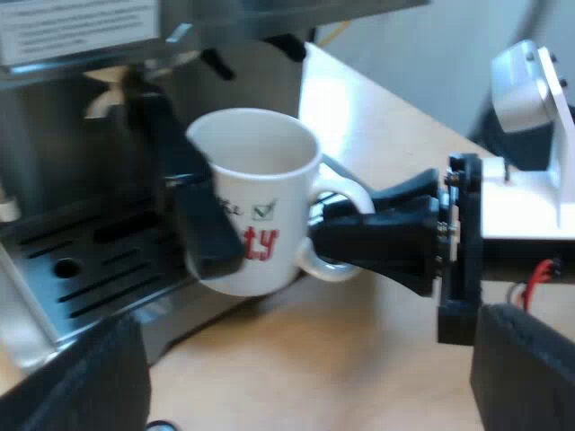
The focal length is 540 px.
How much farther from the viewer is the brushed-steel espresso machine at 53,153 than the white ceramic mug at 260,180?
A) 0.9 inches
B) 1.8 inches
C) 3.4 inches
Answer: C) 3.4 inches
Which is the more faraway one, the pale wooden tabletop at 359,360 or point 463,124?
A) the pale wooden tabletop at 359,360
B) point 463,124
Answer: B) point 463,124
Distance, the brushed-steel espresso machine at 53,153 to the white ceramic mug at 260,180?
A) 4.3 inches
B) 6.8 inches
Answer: B) 6.8 inches
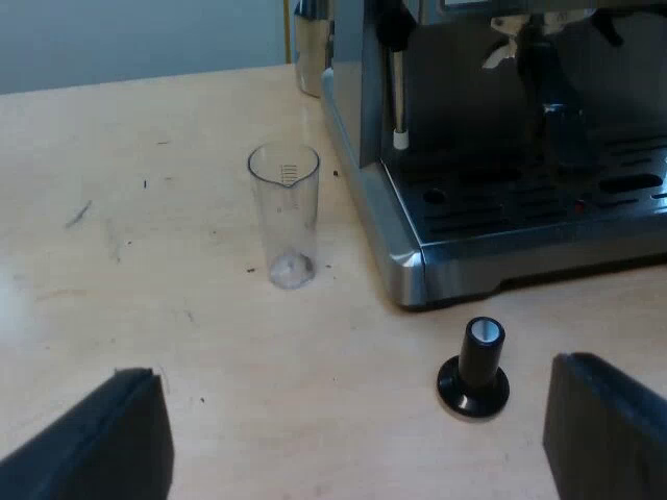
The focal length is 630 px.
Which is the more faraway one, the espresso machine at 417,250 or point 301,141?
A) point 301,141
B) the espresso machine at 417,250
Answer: A) point 301,141
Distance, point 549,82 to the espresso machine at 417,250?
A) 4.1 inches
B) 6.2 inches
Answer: B) 6.2 inches
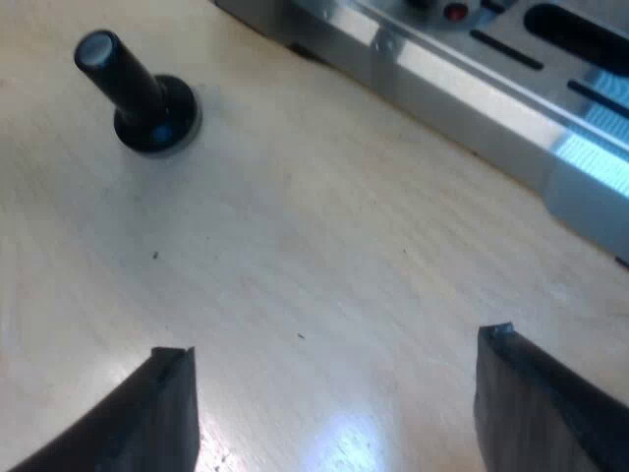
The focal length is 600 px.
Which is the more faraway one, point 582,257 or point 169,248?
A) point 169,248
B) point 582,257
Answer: A) point 169,248
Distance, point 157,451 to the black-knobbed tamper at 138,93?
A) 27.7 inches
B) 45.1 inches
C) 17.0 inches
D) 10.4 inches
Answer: D) 10.4 inches
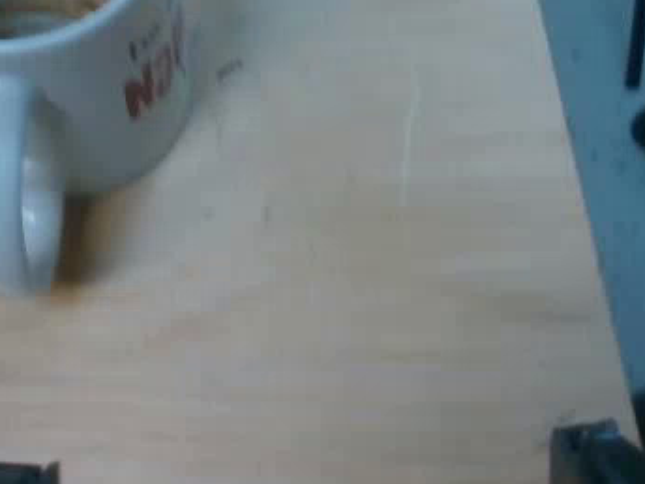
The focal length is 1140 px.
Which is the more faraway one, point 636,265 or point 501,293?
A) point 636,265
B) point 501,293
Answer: A) point 636,265
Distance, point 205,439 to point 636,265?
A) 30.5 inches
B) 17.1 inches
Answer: A) 30.5 inches
